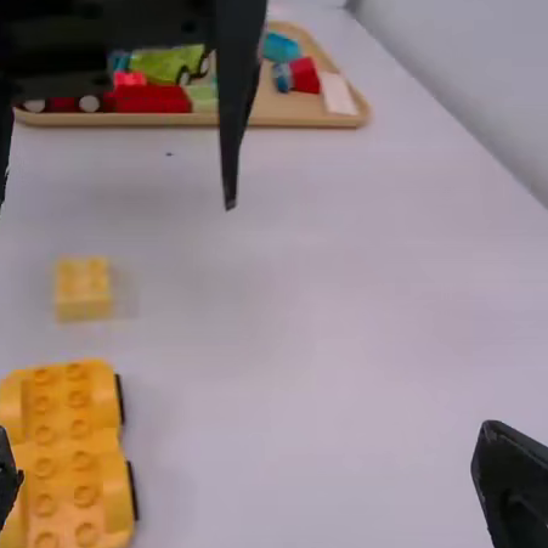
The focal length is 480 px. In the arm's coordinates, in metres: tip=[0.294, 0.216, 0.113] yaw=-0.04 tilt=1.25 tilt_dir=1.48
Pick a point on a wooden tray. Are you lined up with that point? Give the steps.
Wooden tray: pixel (124, 119)
Where the gripper would land if it went straight down: below the image
Offset right in the image ≈ -0.091 m
Offset up in the image ≈ 0.375 m
Image right, in the arm's axes = (cos(yaw), sin(yaw)) = (cos(-0.04), sin(-0.04)) = (0.999, -0.040)
Image up, in the arm's axes = (-sin(yaw), cos(yaw)) = (0.040, 0.999)
Move = offset right × image right + offset up × image up = -0.091 × (0.999, -0.040) + 0.375 × (0.040, 0.999) = (-0.076, 0.378) m
Target = tip + move = (0.294, 0.216) + (-0.076, 0.378) = (0.218, 0.594) m
Length of the move = √((-0.076)² + 0.378²) = 0.386 m
Lined up (within 0.02 m)? 0.386 ≥ 0.02, so no
